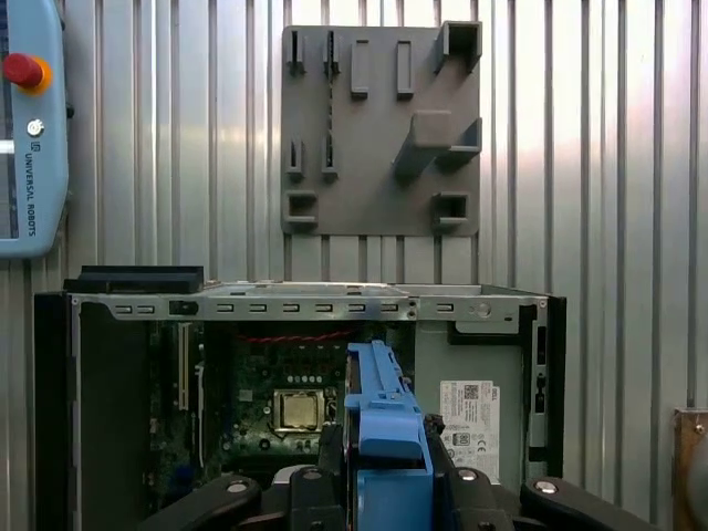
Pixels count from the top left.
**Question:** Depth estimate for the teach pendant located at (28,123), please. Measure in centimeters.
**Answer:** The camera is 41.5 cm from the teach pendant located at (28,123).

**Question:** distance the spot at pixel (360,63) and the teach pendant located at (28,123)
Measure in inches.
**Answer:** Just about 12.9 in.

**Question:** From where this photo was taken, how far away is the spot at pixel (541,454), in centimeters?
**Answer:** It's 30.2 cm away.

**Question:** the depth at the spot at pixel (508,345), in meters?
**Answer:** Close to 0.307 m.

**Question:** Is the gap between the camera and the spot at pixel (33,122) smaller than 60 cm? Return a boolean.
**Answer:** true

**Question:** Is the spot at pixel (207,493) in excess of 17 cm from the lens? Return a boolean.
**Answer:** false

